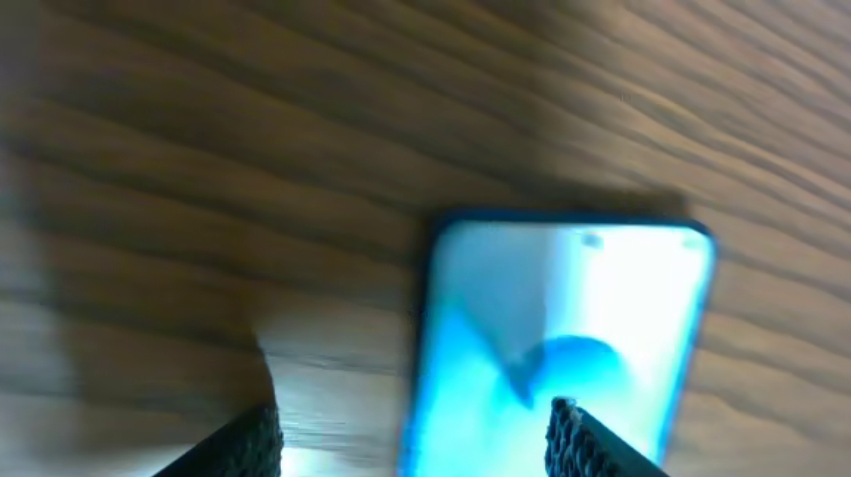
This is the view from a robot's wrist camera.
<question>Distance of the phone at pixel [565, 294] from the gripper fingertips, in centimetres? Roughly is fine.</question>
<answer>4 centimetres.</answer>
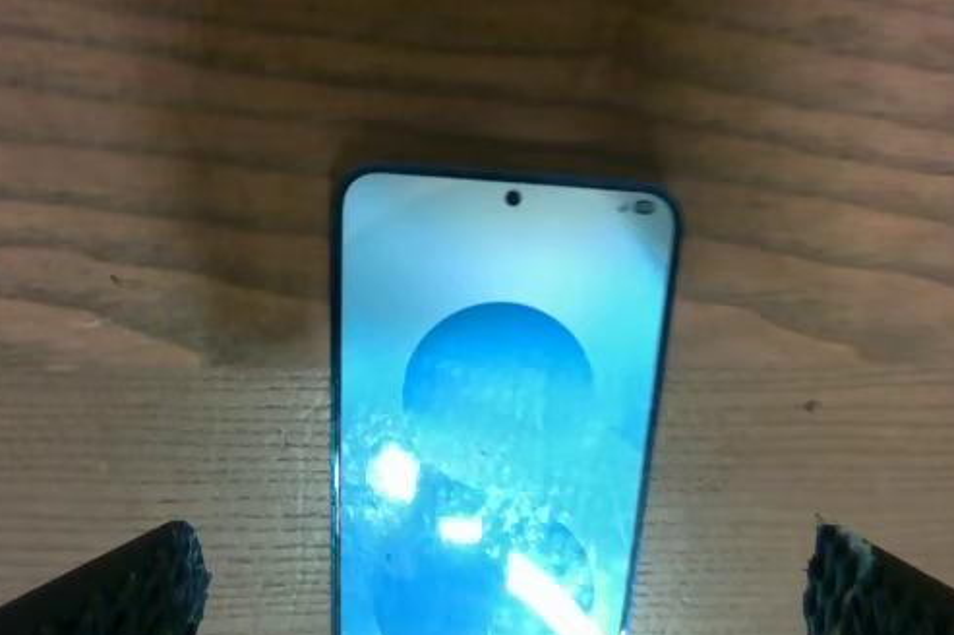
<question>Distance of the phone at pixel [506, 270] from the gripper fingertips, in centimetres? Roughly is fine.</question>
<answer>7 centimetres.</answer>
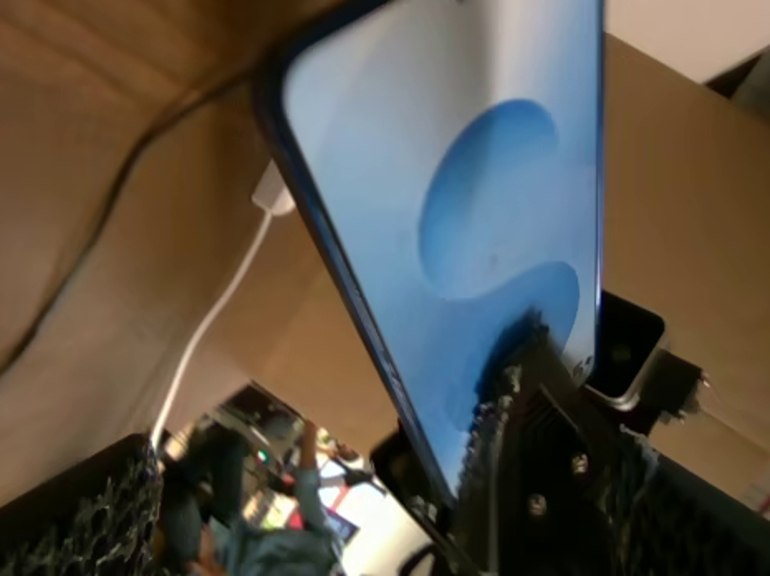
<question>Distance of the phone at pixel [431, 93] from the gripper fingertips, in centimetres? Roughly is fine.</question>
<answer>6 centimetres.</answer>
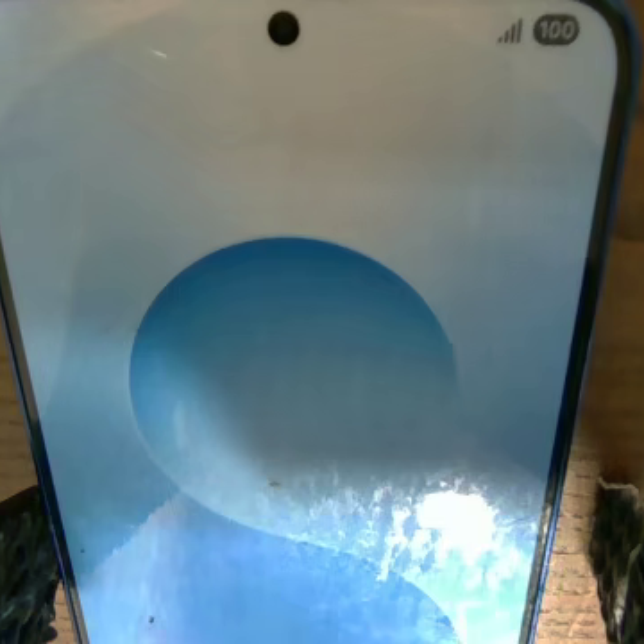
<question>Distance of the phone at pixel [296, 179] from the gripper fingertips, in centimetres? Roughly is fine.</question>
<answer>6 centimetres.</answer>
